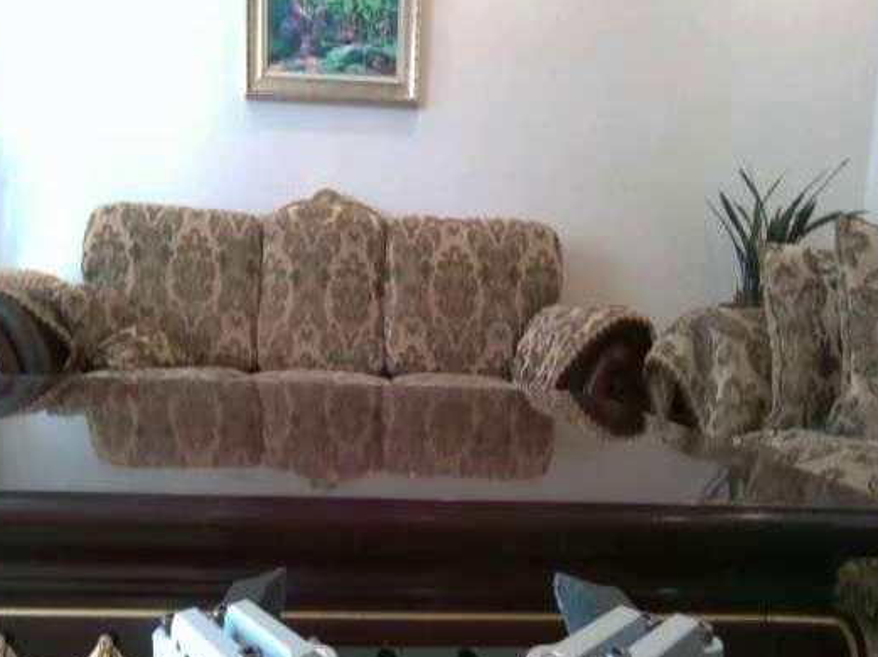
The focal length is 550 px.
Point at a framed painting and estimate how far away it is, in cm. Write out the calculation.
Pixel: (344, 48)
Edges: (248, 49), (418, 49)
Size in pixels = 418 − 248 = 170 px
True size ≈ 79.1 cm
Distance = focal length × true size / size in pixels = 550 × 79.1 / 170 = 255.9 cm
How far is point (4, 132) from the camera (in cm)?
256.4
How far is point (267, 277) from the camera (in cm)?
235.5
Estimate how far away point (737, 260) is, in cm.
269.1
